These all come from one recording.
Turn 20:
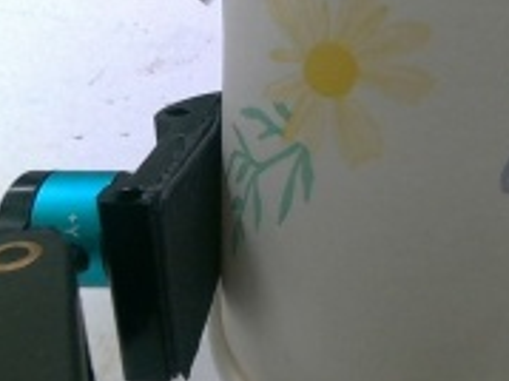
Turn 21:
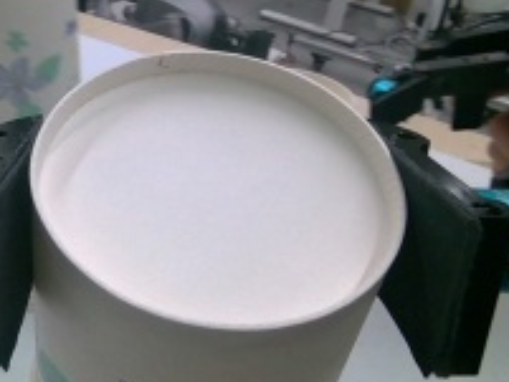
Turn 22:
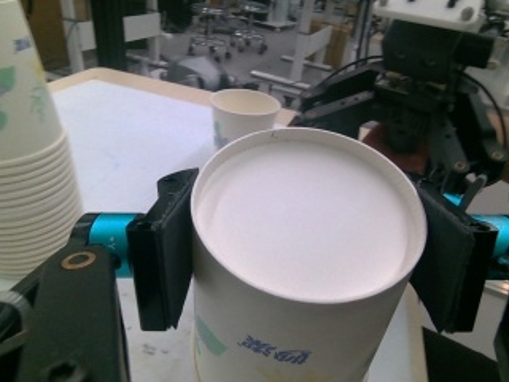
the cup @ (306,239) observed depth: 75 millimetres
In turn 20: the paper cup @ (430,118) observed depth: 58 millimetres
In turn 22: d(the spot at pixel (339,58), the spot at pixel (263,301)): 3431 millimetres
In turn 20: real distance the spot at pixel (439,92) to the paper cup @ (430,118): 3 millimetres
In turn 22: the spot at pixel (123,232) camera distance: 79 millimetres
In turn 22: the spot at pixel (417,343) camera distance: 241 millimetres
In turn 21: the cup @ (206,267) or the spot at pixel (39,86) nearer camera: the cup @ (206,267)
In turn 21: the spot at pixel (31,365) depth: 260 millimetres
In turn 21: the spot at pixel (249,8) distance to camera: 2875 millimetres
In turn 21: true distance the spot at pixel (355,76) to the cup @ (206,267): 2374 millimetres
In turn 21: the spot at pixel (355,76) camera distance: 2361 millimetres
